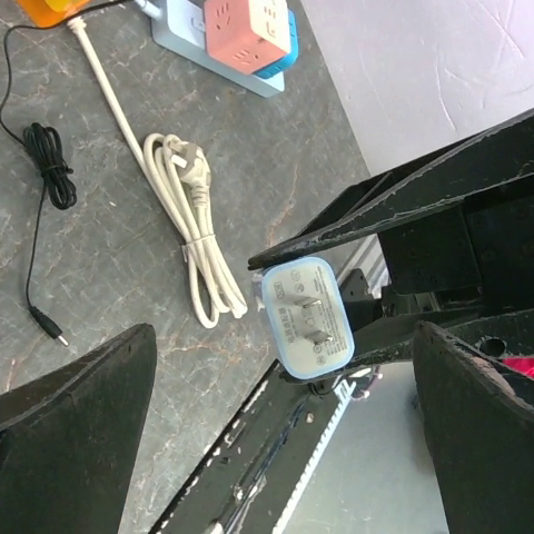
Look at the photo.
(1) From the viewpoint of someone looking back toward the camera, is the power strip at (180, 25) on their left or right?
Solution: Right.
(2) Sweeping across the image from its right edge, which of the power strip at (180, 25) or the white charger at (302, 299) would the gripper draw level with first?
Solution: The white charger.
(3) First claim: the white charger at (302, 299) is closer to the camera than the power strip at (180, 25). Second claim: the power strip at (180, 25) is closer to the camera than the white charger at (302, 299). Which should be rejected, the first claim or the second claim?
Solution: The second claim.
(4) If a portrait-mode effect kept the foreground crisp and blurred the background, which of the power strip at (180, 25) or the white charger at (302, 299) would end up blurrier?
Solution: The power strip.
